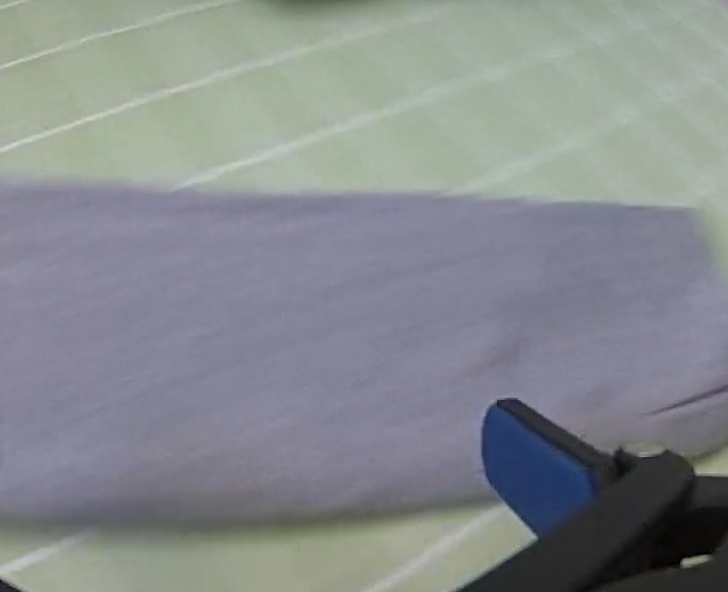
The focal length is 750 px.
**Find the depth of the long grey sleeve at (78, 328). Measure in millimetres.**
203 mm, roughly.

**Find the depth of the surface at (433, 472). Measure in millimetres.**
Close to 197 mm.

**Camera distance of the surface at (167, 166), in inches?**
That's 9.7 in.

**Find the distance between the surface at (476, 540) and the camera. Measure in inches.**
The camera is 7.5 in from the surface at (476, 540).

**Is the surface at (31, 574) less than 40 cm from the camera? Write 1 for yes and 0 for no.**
1

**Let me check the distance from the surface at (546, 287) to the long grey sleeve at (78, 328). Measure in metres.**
About 0.143 m.

